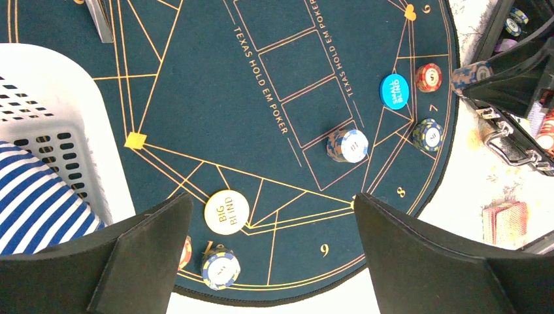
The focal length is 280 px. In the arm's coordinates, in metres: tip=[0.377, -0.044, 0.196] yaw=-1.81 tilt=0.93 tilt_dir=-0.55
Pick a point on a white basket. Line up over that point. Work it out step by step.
White basket: pixel (54, 122)
Where the gripper would land: (215, 175)
Error right in the picture ≈ -0.144 m
Error up in the picture ≈ 0.050 m
Picture right, in the arm's axes = (cos(yaw), sin(yaw)) = (cos(-1.81), sin(-1.81)) = (-0.237, -0.972)
Picture up, in the arm's axes = (-sin(yaw), cos(yaw)) = (0.972, -0.237)
Move = error right · picture right + error up · picture up = -0.144 · (-0.237, -0.972) + 0.050 · (0.972, -0.237) = (0.083, 0.128) m
Goal = tip + move = (0.377, -0.044) + (0.083, 0.128) = (0.460, 0.084) m
Distance to move = √(0.083² + 0.128²) = 0.153 m
Lined up before moving (within 0.02 m)? 0.153 ≥ 0.02, so no
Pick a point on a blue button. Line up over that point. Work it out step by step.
Blue button: pixel (395, 89)
Where the gripper would land: (215, 175)
Error right in the picture ≈ 0.252 m
Error up in the picture ≈ 0.117 m
Picture right, in the arm's axes = (cos(yaw), sin(yaw)) = (cos(-1.81), sin(-1.81)) = (-0.237, -0.972)
Picture up, in the arm's axes = (-sin(yaw), cos(yaw)) = (0.972, -0.237)
Move = error right · picture right + error up · picture up = 0.252 · (-0.237, -0.972) + 0.117 · (0.972, -0.237) = (0.054, -0.273) m
Goal = tip + move = (0.377, -0.044) + (0.054, -0.273) = (0.431, -0.317) m
Distance to move = √(0.054² + (-0.273)²) = 0.278 m
Lined up before moving (within 0.02 m)? 0.278 ≥ 0.02, so no
